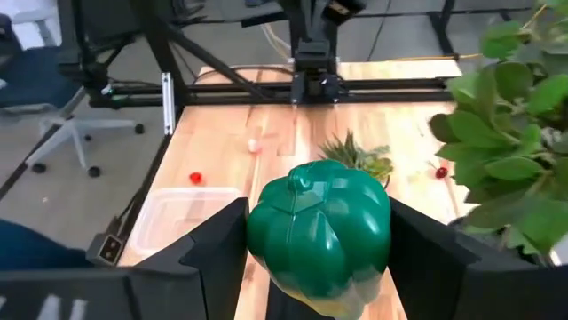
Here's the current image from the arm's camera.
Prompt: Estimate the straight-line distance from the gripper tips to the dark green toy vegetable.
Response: My estimate: 2.8 centimeters.

